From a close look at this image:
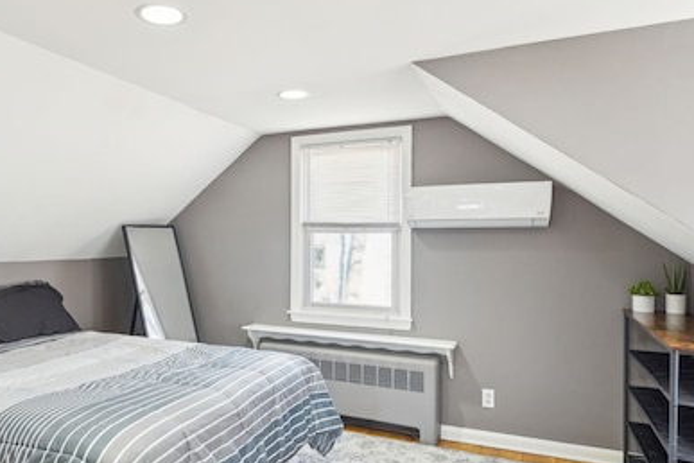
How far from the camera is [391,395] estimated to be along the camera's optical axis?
12.7 ft

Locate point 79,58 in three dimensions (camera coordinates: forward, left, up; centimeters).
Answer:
(247, 128, 83)

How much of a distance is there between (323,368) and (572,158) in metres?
2.31

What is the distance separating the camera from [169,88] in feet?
10.0

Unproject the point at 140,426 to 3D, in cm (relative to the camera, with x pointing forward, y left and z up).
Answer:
(187, 74, -70)

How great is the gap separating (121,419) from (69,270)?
2.70m

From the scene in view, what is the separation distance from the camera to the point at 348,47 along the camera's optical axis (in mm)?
2562

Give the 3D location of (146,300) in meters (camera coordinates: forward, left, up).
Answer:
(4.18, 1.61, -0.55)

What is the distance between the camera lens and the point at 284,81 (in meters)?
3.04

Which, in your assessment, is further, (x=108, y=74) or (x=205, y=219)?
(x=205, y=219)

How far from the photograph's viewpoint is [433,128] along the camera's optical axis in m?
4.03

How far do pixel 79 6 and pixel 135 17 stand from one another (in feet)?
0.69

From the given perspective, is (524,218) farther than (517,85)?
Yes

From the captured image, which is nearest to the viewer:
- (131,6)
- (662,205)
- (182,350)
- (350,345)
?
(131,6)

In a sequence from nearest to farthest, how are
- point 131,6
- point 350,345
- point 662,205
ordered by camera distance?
point 131,6
point 662,205
point 350,345

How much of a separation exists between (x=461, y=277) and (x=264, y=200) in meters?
1.66

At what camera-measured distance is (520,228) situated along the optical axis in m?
3.79

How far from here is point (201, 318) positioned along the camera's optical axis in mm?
4657

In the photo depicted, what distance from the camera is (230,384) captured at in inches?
97.2

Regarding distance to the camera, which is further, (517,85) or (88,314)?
(88,314)

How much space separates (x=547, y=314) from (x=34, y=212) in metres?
3.41

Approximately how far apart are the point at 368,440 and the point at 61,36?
307 cm

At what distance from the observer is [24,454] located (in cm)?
175
